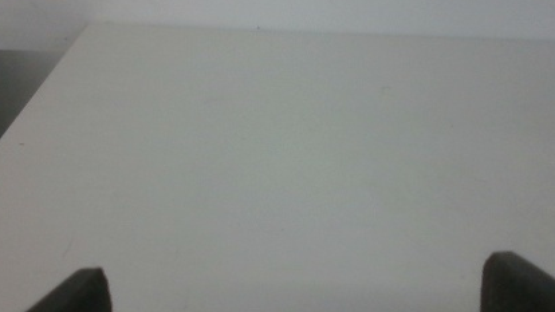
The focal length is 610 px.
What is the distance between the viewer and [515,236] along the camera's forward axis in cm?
35.8

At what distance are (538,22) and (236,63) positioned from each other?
0.31m

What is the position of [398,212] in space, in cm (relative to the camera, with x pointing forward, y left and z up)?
(37.5, -7.5, -3.5)

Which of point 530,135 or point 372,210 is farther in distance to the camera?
point 530,135

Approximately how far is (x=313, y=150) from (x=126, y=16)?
0.30 meters

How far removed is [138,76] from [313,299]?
0.30 m

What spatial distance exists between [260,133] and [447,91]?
174mm

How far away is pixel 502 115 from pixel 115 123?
30.2 centimetres

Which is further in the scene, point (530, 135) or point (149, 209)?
point (530, 135)

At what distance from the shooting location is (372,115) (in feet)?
1.57

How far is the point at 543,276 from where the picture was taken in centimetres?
10.2

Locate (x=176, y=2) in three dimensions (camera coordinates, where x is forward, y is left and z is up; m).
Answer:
(0.619, 0.103, 0.157)

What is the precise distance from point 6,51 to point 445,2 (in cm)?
46.4

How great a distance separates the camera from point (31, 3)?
2.057ft

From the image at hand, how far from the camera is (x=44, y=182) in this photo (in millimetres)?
394

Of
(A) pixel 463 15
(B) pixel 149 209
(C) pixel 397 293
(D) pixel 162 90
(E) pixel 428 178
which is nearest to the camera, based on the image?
(C) pixel 397 293

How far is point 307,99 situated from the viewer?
1.641 feet

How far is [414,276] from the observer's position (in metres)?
0.33

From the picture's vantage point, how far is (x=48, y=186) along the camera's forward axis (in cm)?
39.0

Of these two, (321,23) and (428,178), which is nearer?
(428,178)

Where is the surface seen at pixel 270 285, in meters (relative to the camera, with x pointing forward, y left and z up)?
(0.320, 0.004, -0.068)

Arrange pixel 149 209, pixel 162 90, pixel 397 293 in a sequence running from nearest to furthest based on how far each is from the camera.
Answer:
pixel 397 293 < pixel 149 209 < pixel 162 90

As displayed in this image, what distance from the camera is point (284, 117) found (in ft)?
1.56
